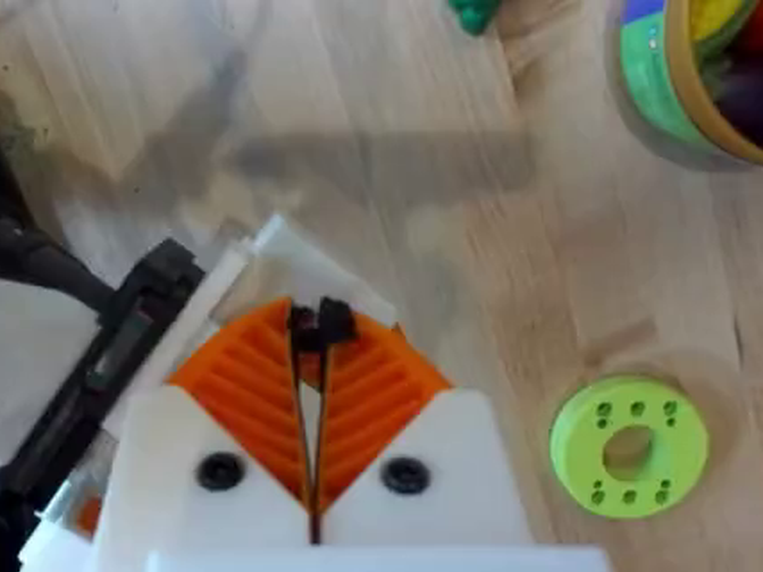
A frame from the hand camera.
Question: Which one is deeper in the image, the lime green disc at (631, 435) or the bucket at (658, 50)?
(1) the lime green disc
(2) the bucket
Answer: 1

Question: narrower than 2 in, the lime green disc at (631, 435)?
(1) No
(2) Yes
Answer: 1

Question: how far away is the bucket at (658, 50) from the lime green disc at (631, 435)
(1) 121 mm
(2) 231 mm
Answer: 2

